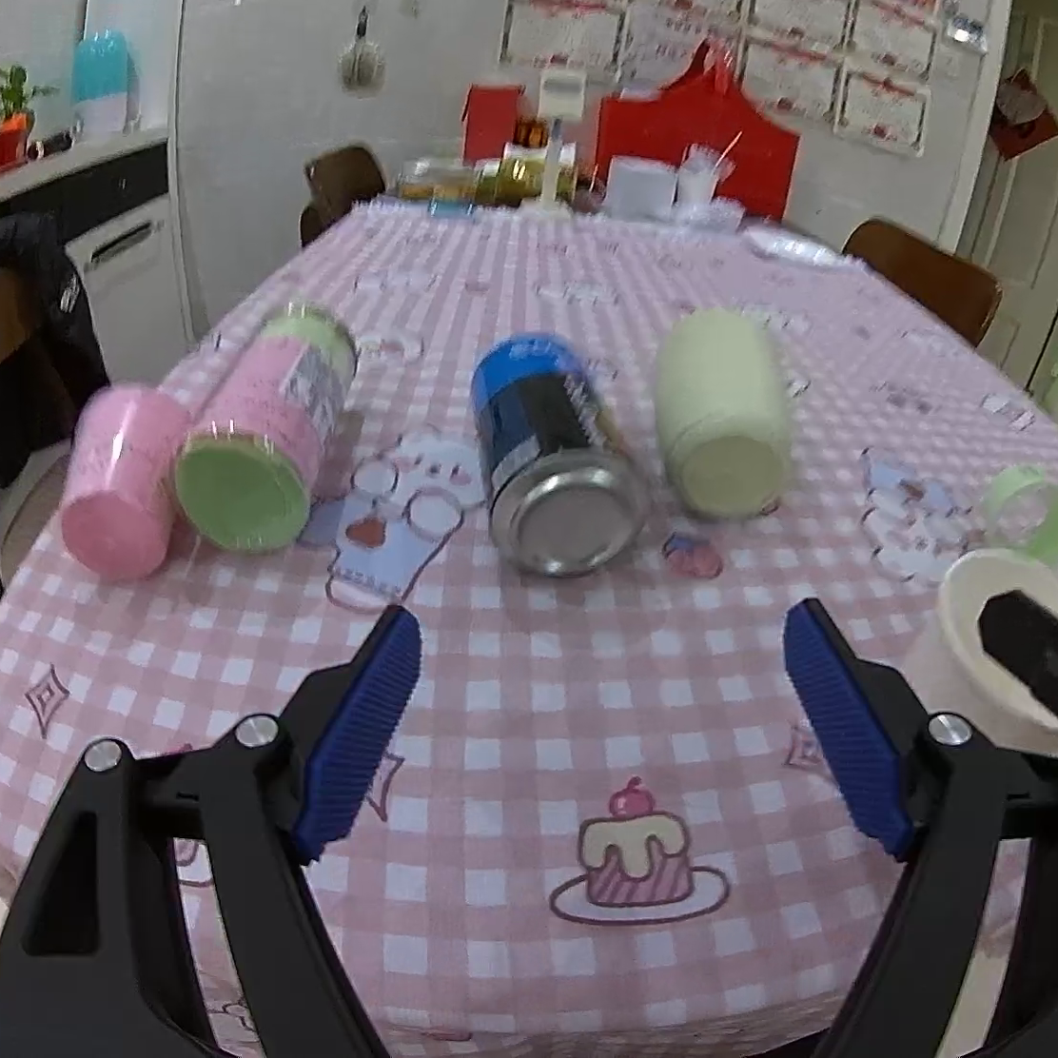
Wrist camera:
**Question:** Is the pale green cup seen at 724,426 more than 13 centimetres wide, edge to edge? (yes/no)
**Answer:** no

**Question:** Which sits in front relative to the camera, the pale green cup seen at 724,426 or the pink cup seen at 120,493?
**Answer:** the pink cup

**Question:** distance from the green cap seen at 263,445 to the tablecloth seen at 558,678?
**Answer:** 14.3 centimetres

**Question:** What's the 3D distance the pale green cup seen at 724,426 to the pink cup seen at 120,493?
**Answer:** 26.2 centimetres

